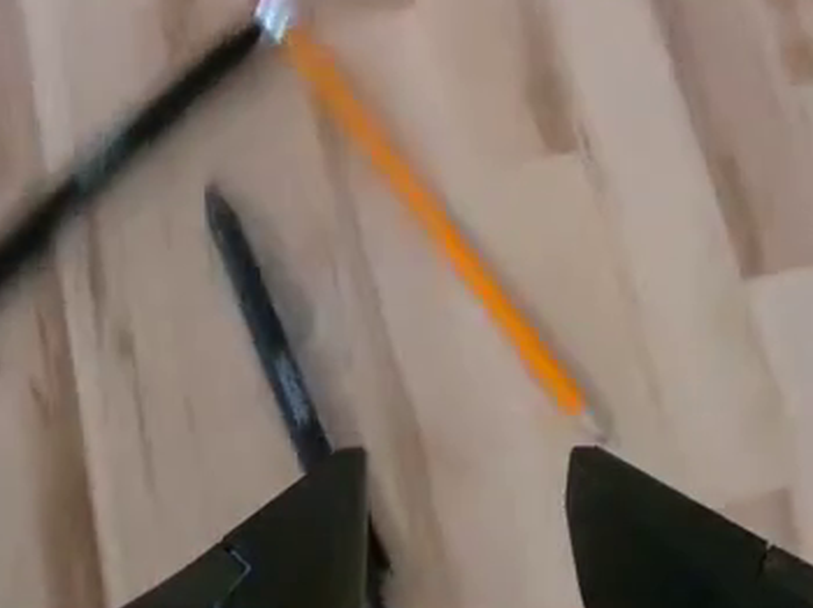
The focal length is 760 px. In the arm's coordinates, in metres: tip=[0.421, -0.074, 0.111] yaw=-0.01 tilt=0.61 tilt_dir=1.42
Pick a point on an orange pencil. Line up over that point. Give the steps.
Orange pencil: at (312, 63)
Going straight down, the gripper lands at: (411, 522)
Gap right in the image ≈ -0.035 m
Gap up in the image ≈ 0.152 m
Image right, in the arm's axes = (cos(yaw), sin(yaw)) = (cos(-0.01), sin(-0.01)) = (1.000, -0.010)
Image up, in the arm's axes = (-sin(yaw), cos(yaw)) = (0.010, 1.000)
Move = gap right * image right + gap up * image up = -0.035 * (1.000, -0.010) + 0.152 * (0.010, 1.000) = (-0.033, 0.152) m
Goal = tip + move = (0.421, -0.074) + (-0.033, 0.152) = (0.388, 0.078) m
Length of the move = sqrt((-0.033)^2 + 0.152^2) = 0.156 m
Already lined up (within 0.02 m)? 0.156 >= 0.02, so no
